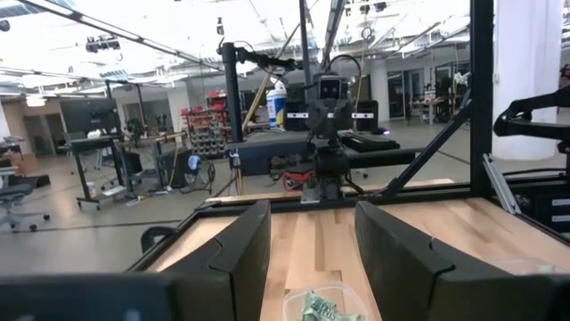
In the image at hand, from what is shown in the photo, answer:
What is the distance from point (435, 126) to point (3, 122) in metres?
6.72

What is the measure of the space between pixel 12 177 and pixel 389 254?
17.338ft

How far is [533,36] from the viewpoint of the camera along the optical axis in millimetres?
2977

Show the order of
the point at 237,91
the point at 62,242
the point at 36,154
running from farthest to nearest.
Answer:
1. the point at 36,154
2. the point at 62,242
3. the point at 237,91

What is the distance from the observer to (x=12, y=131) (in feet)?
15.12

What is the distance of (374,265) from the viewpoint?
0.287 feet

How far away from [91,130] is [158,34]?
5.673 feet

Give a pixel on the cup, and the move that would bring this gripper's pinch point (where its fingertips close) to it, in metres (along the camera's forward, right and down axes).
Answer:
[322, 306], offset (0.198, 0.028, 0.134)

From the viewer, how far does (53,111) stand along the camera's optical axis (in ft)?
15.70

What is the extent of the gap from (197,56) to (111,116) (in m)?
1.65

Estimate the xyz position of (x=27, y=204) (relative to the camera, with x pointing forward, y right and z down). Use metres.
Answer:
(3.804, -3.473, 0.551)

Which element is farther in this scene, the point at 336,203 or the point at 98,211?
the point at 98,211

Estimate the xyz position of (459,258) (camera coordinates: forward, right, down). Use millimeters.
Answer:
(64, 38, 21)

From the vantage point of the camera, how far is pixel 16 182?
12.249 feet

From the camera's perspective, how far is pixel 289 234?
60.9 centimetres

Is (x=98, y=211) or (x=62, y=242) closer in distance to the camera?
(x=62, y=242)

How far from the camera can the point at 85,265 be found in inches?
85.13

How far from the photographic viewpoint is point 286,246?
567 millimetres
